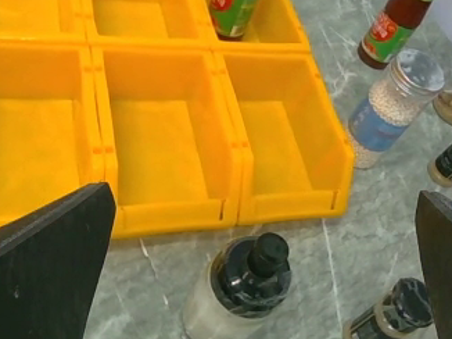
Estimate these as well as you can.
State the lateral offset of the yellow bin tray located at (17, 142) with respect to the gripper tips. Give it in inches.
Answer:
Probably 9.7 inches to the left.
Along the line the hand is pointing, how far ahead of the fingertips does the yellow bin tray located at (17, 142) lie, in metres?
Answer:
0.231 metres in the pointing direction.
